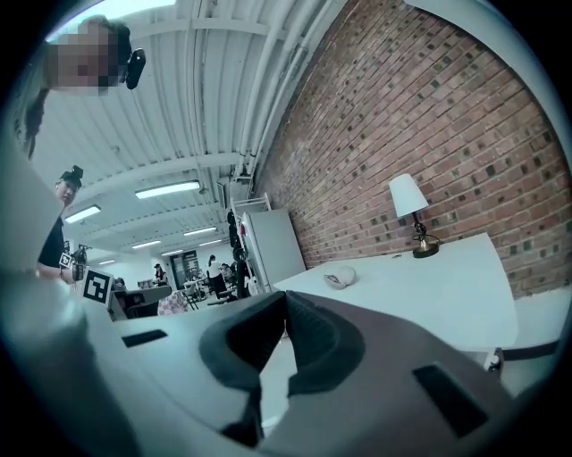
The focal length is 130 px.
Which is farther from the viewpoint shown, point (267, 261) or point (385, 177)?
point (267, 261)

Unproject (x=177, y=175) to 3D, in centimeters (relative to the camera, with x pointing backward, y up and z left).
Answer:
(-207.3, 100.5, 207.1)

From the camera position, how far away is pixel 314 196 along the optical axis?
1280 millimetres

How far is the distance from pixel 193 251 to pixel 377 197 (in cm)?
471.7

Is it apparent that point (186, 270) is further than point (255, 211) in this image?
Yes

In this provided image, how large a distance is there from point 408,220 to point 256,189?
282.3cm

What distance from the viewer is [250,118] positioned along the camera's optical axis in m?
1.270

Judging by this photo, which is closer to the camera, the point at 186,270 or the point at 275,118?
the point at 275,118

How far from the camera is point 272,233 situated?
4.987 ft

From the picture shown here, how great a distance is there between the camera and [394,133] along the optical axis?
0.524 m

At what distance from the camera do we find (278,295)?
3.96 inches

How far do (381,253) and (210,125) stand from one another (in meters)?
2.457

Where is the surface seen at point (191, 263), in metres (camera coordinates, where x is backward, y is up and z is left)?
(-3.638, -1.128, 2.934)

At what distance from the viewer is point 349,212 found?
3.142 feet

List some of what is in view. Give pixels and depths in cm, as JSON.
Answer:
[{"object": "case", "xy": [340, 278], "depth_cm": 54.7}]

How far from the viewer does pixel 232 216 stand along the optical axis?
1.937 m

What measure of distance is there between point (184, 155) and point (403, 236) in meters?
2.888

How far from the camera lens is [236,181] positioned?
250.7 cm
